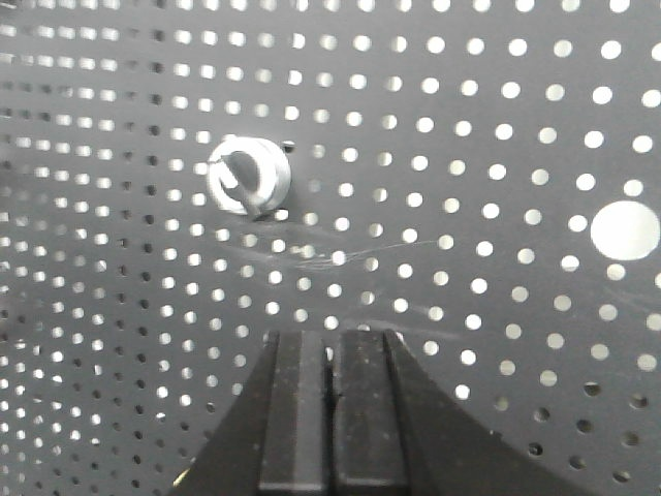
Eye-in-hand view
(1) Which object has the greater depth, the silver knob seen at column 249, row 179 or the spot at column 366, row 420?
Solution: the silver knob seen at column 249, row 179
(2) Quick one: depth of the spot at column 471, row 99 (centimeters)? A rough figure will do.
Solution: 22 cm
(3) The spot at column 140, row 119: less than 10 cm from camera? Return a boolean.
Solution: false
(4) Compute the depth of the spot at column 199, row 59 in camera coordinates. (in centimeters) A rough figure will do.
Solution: 27 cm
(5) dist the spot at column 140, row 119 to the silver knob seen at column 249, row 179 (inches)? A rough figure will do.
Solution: 4 in
